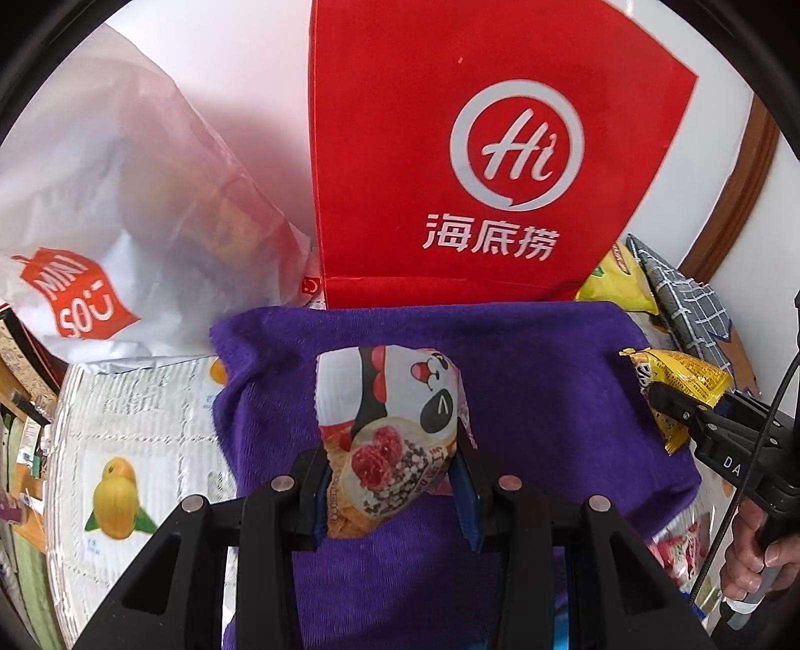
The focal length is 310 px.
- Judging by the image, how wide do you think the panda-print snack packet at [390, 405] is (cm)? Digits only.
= 4.0
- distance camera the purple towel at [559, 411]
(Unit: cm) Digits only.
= 21.1
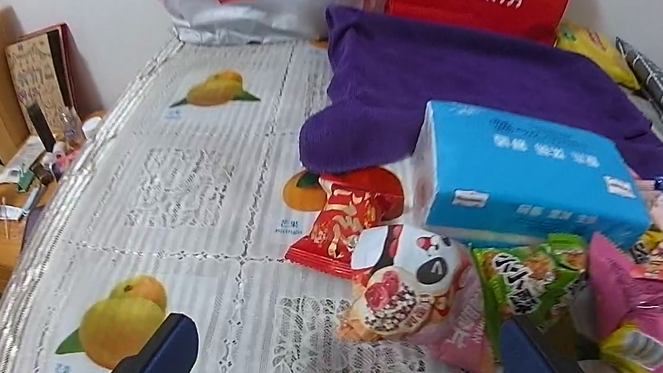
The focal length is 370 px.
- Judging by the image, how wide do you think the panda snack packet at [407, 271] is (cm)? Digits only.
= 4.5
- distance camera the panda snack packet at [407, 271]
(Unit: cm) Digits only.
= 15.1
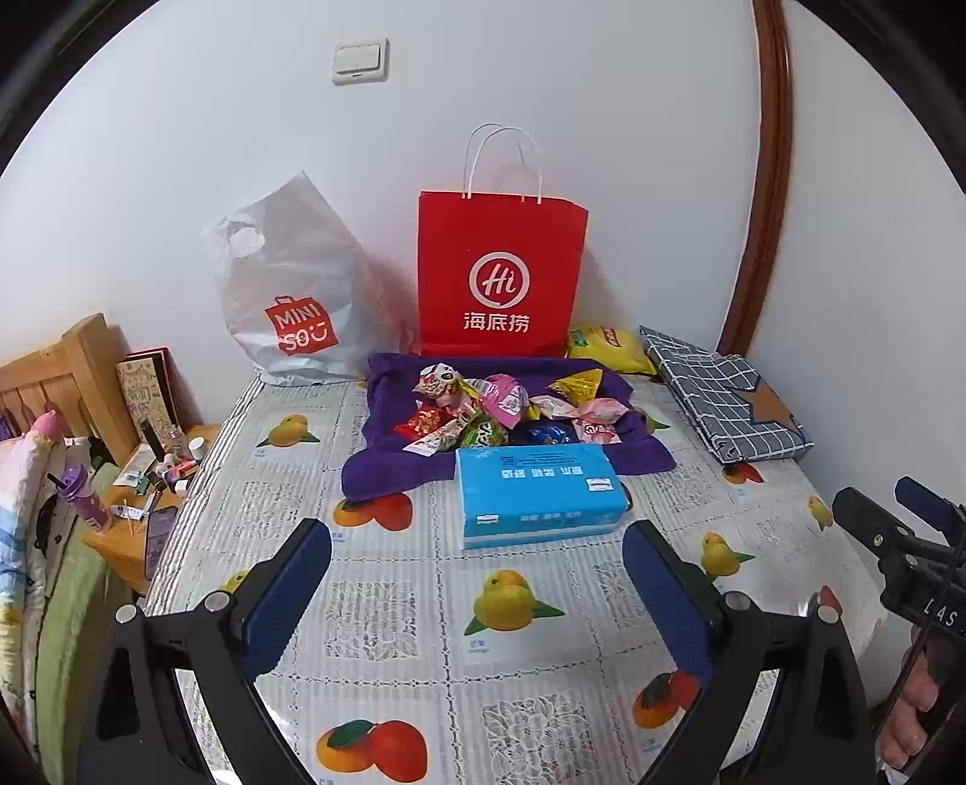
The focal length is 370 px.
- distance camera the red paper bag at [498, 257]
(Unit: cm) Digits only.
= 47.3
